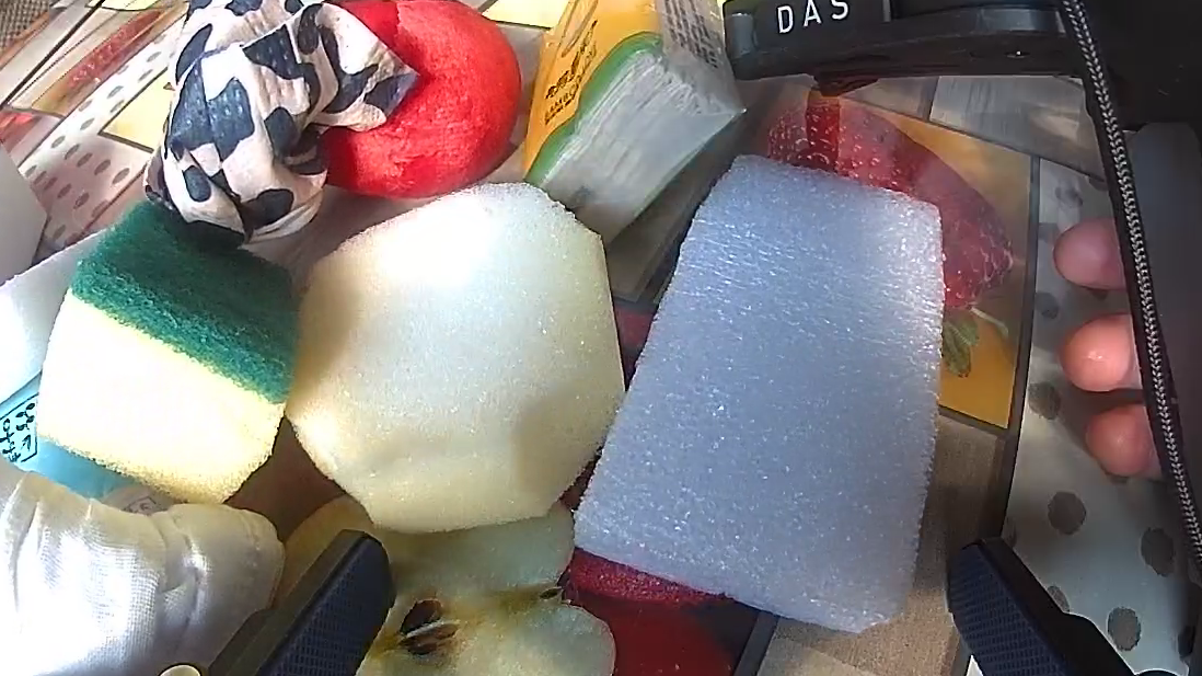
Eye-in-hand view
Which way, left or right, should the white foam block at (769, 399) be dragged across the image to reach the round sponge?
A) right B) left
B
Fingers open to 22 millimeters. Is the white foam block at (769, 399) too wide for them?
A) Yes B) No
A
